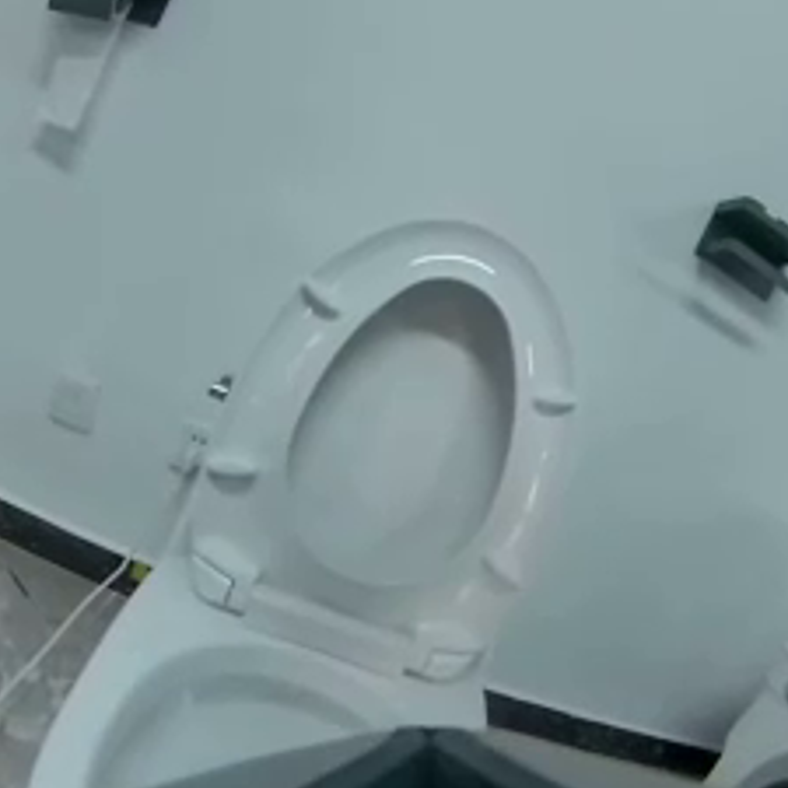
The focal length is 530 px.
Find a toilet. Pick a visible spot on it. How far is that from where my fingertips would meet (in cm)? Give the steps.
Where the fingertips would meet: pixel (471, 713), depth ≈ 11.0 cm
Toilet: pixel (334, 586), depth ≈ 51.8 cm
Forward = object depth − fingertip depth = 51.8 − 11.0 = 40.8 cm
Right of the fingertips ≈ -10.9 cm
Down from the fingertips ≈ 6.3 cm
Distance = √(forward² + right² + down²) = √(40.8² + (-10.9)² + 6.3²) = 42.7 cm
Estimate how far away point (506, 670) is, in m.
1.045
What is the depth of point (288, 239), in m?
0.782
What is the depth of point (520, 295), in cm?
52.5
